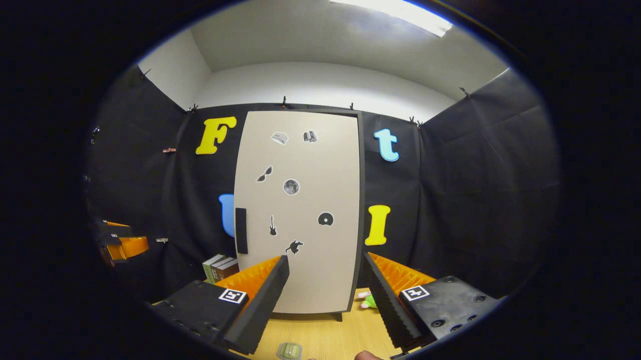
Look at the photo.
[request] Which is nearer to us in this shot, the spot at pixel (293, 87) or the spot at pixel (359, 296)? Tell me briefly.
[reply] Looks like the spot at pixel (359, 296).
[request] Which is nearer to us in this shot, the spot at pixel (250, 72) or the spot at pixel (219, 190)? Tell me briefly.
[reply] Looks like the spot at pixel (219, 190).
[request] Which is nearer to us in this shot, the spot at pixel (377, 270) or the spot at pixel (432, 99)? Tell me briefly.
[reply] Looks like the spot at pixel (377, 270).
[request] For the log: distance between the spot at pixel (359, 296) and the spot at pixel (432, 99)? Tell me briefly.
[reply] Approximately 94.9 in.
